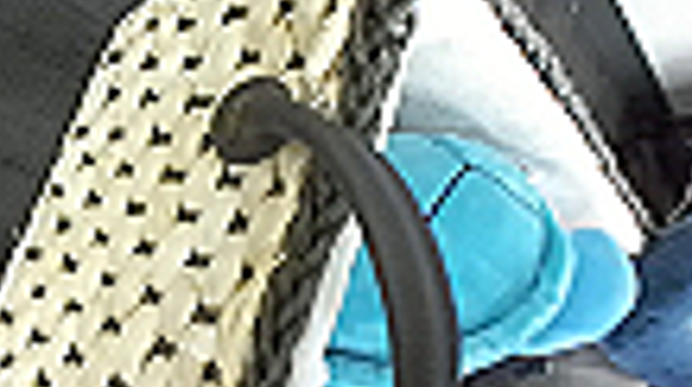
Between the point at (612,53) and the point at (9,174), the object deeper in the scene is the point at (612,53).
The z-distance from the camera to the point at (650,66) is 1.67 metres.
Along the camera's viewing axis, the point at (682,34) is 1.53 metres out.
